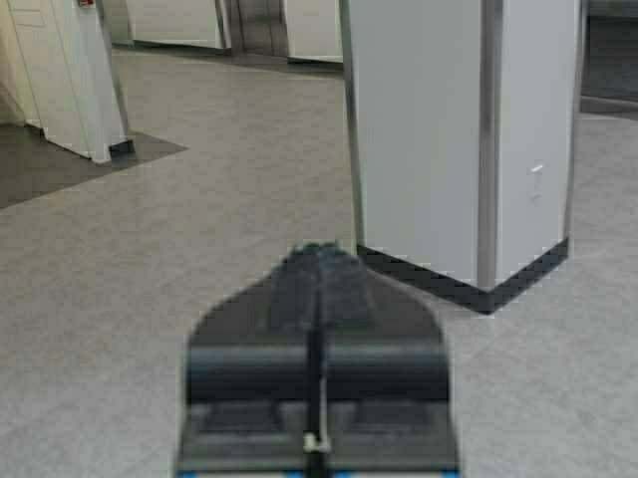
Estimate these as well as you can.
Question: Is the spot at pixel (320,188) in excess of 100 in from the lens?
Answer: Yes

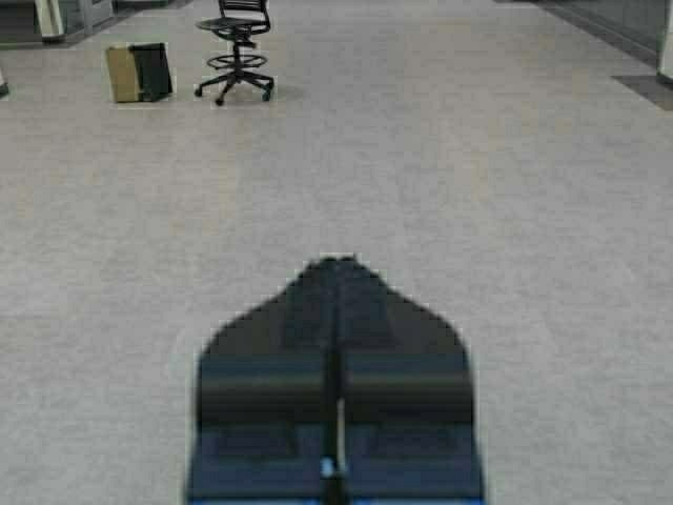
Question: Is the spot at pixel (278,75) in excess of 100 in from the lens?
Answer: Yes

